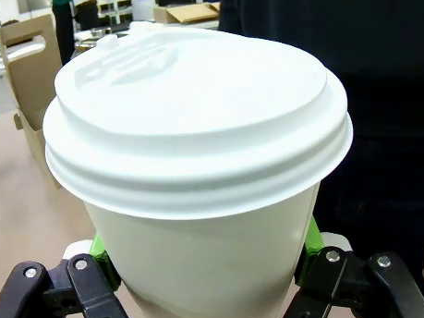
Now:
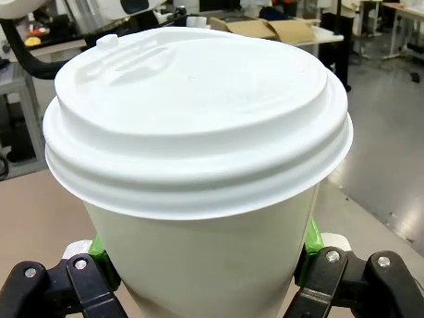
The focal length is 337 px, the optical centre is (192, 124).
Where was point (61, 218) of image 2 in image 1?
out of view
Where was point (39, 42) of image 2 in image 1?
out of view
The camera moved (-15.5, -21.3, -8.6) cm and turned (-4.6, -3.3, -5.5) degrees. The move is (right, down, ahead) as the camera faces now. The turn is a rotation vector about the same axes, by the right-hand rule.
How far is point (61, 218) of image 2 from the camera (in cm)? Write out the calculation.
Same point in image 1: out of view, so can't triangulate
Estimated depth ≈ 65.4 cm
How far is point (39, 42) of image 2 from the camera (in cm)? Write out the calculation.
Same point in image 1: out of view, so can't triangulate
Estimated depth ≈ 180.5 cm
